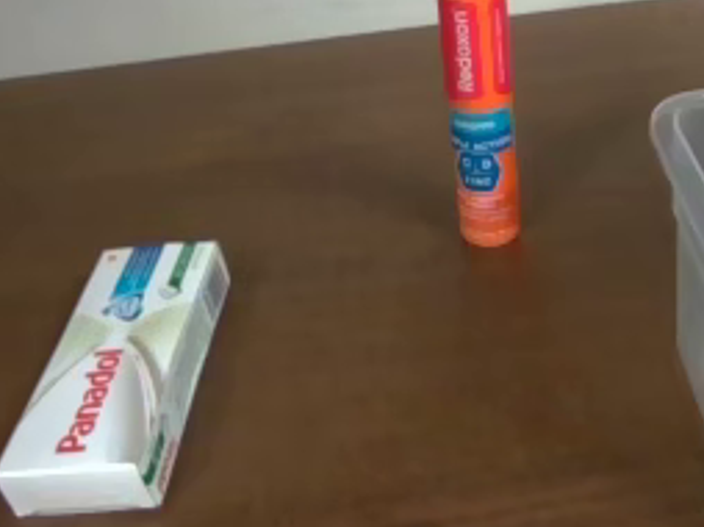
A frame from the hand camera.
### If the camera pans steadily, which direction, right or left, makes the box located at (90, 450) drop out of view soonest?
Right.

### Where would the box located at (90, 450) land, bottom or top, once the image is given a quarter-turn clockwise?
Top.

